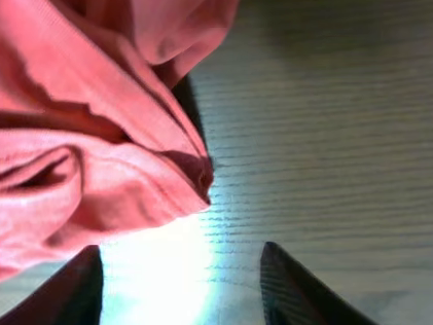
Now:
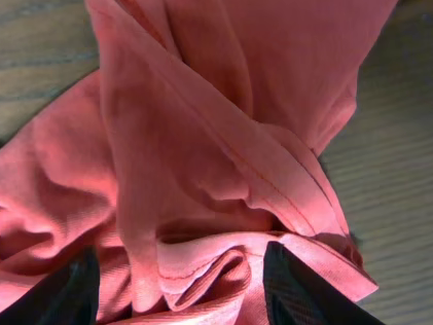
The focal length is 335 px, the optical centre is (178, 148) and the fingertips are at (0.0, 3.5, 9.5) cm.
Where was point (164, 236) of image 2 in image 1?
out of view
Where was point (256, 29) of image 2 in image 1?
out of view
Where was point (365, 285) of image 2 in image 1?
[198, 201]
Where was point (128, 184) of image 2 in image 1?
out of view
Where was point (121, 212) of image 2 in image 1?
out of view
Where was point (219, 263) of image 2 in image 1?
[47, 156]
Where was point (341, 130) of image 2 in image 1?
[212, 54]
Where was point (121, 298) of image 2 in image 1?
out of view
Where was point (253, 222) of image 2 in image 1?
[95, 127]
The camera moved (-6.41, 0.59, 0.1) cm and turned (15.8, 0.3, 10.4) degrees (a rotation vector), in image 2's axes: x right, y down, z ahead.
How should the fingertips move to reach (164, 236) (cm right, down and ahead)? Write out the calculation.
In image 1: out of view, so can't triangulate
Estimated depth ≈ 11.6 cm
Right of the camera = (x - centre x) × depth / focal length = (164 - 178) × 11.6 / 335 = -0.5 cm
Down from the camera = (y - centre y) × depth / focal length = (236 - 148) × 11.6 / 335 = 3.0 cm
From the fingertips = (right, down, depth) - fingertips = (-0.5, 3.0, 11.6) - (0.0, 3.5, 9.5) = (-0.5, -0.5, 2.1) cm
Would the fingertips close on that exact spot? no
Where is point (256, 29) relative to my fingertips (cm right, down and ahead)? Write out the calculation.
In image 1: out of view, so can't triangulate
Estimated depth ≈ 13.3 cm
Right of the camera = (x - centre x) × depth / focal length = (256 - 178) × 13.3 / 335 = 3.1 cm
Down from the camera = (y - centre y) × depth / focal length = (29 - 148) × 13.3 / 335 = -4.7 cm
From the fingertips = (right, down, depth) - fingertips = (3.1, -4.7, 13.3) - (0.0, 3.5, 9.5) = (3.1, -8.2, 3.8) cm
Would the fingertips close on that exact spot? no
